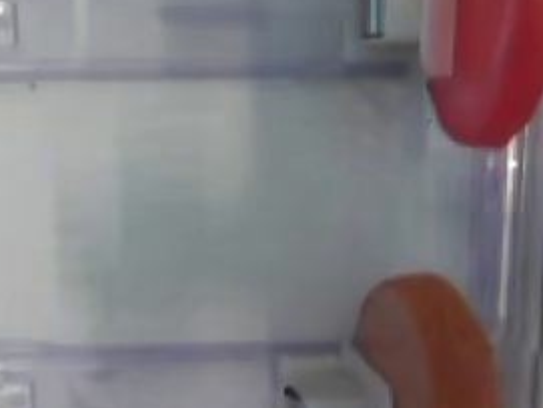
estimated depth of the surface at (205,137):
293 millimeters
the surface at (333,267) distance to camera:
304 millimeters
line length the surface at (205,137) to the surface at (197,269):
40 millimeters
